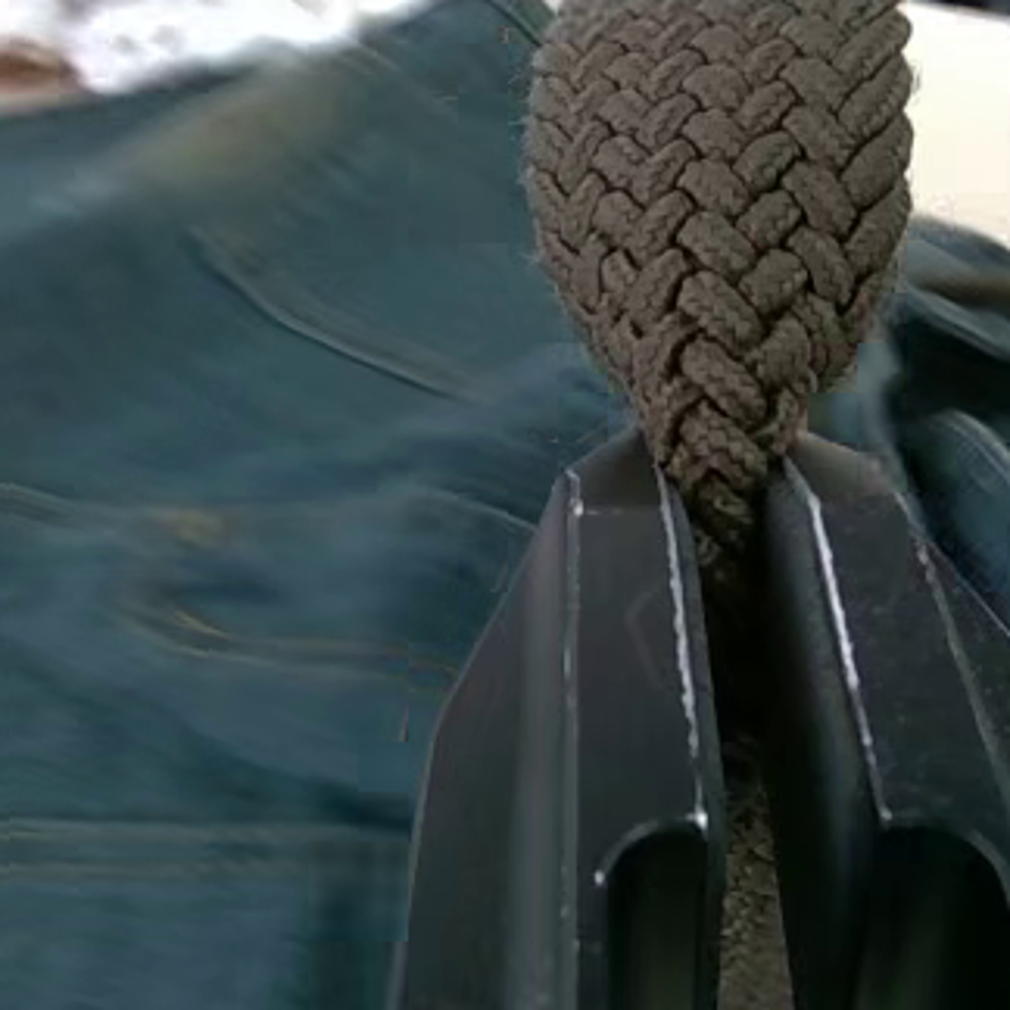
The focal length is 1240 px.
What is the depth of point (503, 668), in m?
0.07
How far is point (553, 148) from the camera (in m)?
0.10
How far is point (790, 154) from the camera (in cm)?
9.1
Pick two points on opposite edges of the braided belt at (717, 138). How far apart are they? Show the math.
Real size ~ 3.2 cm
Opposite edges: (527, 130), (907, 147)
Apparent size = sqrt((907 - 527)**2 + (147 - 130)**2) = 380 px
